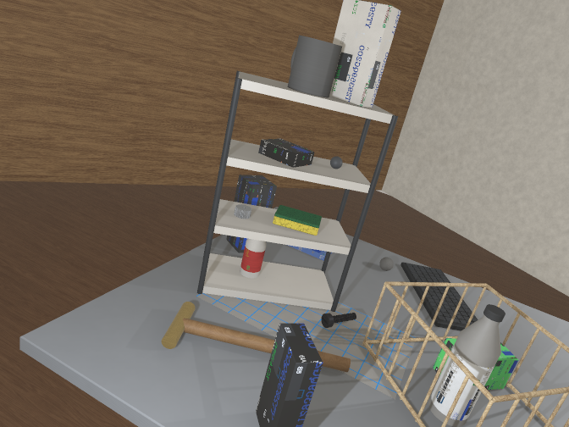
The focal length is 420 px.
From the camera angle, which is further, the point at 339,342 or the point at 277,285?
the point at 277,285

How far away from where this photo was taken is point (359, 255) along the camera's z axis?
1285mm

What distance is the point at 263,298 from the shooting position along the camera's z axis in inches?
37.05

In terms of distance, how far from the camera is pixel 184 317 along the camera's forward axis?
31.18 inches

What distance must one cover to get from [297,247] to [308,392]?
0.678 metres

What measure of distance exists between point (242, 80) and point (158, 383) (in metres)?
0.525

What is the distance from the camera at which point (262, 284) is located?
0.976 meters

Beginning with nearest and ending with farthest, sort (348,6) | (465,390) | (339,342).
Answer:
(465,390) → (348,6) → (339,342)

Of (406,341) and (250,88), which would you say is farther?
(406,341)

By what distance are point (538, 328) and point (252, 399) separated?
0.556 m

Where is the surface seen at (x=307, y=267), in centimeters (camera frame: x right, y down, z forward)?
(6.3, 14.5, 113.9)

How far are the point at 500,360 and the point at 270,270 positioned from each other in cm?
52.9

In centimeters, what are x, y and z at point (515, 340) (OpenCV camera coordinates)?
(57.1, 31.4, 103.0)

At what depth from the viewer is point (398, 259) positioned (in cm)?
132.2

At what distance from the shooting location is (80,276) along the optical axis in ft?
7.844

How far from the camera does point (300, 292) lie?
3.208 feet

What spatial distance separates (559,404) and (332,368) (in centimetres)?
36.5

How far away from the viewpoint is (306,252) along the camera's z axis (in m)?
1.214

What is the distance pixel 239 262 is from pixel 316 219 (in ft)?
0.755

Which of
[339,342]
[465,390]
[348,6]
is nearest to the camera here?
[465,390]

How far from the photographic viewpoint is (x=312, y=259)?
1.187 m

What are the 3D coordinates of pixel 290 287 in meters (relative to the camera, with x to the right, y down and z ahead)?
(0.013, 0.173, 0.989)
